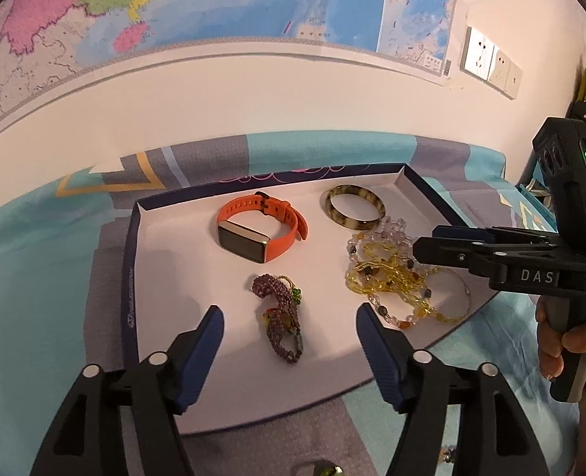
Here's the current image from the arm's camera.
Query: Which has the larger depth value, the spot at pixel 264,189 or the tray at 133,243?
Result: My answer is the spot at pixel 264,189.
Query: Next: the spot at pixel 360,303 or the spot at pixel 320,149, which is closer to the camera?
Result: It's the spot at pixel 360,303.
Query: How far are the tray at 133,243 and the spot at pixel 345,129 from each other? Answer in centimeters.
Result: roughly 27.8cm
Query: Which one is deeper in the image, the spot at pixel 148,299 or the spot at pixel 177,194?
Result: It would be the spot at pixel 177,194.
Query: whether the spot at pixel 345,129 is farther from the viewer than the spot at pixel 284,451
Result: yes
Query: Compute the norm of the vector from the spot at pixel 264,189 to the spot at pixel 284,451. Answer in centimeters.
Result: Around 21.1cm.
